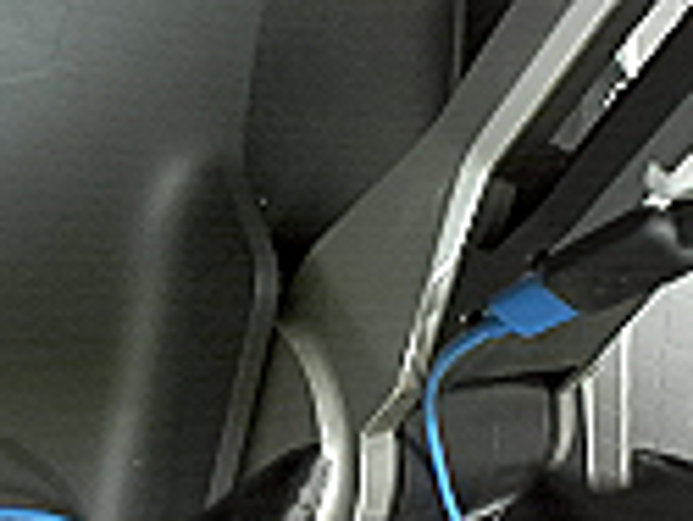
**Question:** Estimate depth: the spot at pixel 158,246. [mm]
**Answer:** 209 mm.

**Question:** Find the distance between the spot at pixel 385,113 and the camera. [mm]
**Answer:** 327 mm.

**Question:** What's the distance to the spot at pixel 8,180 from the camera position? [mm]
**Answer:** 178 mm.

**Question:** If I'm looking through this camera, how far away is the spot at pixel 169,285? [mm]
**Answer:** 209 mm.

**Question:** Let me know the depth of the spot at pixel 30,340. [mm]
**Answer:** 187 mm.

**Question:** Is the spot at pixel 656,390 at less than 600 mm from the camera?
**Answer:** No.

**Question:** Along the viewing direction, how far away is the spot at pixel 224,435? [mm]
**Answer:** 201 mm.

